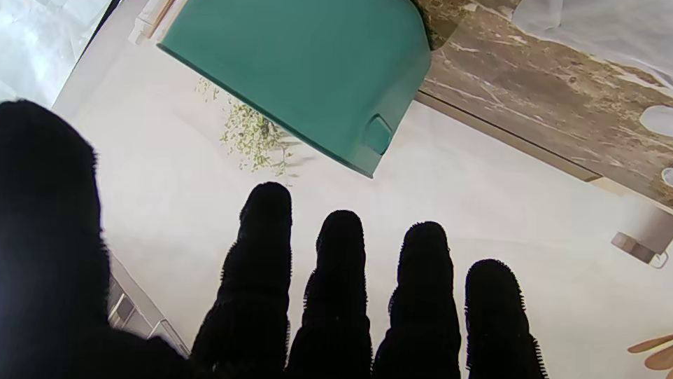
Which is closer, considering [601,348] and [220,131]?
[601,348]

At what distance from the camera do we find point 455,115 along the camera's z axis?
0.617 m

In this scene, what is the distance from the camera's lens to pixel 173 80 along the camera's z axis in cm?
91.2

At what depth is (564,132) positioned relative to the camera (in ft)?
1.345

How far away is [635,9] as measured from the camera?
0.196 metres

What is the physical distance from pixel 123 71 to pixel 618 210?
44.51 inches

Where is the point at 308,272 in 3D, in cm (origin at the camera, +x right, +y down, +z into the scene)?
(-5.3, 14.9, 69.1)

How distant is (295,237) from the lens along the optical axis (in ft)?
2.348

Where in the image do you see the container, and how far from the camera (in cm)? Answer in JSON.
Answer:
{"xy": [303, 57], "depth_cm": 31.6}

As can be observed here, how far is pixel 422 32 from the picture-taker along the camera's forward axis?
34.7cm

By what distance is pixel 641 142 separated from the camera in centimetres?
33.3

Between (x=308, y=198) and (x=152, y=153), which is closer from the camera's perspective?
(x=308, y=198)

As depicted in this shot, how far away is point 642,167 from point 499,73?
167mm

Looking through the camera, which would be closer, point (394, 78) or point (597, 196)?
point (394, 78)

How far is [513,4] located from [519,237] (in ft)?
1.310

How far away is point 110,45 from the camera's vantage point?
3.476 feet

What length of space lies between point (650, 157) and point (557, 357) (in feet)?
0.997

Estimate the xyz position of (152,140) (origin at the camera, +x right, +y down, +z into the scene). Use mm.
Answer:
(-455, -121, 905)
